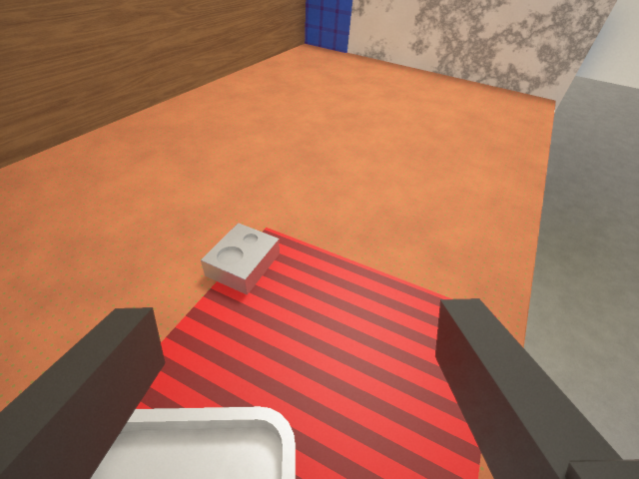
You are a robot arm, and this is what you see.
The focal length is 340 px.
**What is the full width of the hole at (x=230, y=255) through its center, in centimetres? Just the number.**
2.9

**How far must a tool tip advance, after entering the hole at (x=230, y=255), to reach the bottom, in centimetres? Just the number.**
0.5

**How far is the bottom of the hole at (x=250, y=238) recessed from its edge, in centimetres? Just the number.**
0.5

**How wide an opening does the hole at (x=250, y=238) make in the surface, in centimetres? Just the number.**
1.7

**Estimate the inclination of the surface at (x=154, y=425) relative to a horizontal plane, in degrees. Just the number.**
87

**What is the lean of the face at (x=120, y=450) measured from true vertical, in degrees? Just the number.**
90

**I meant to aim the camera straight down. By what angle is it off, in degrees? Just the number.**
46

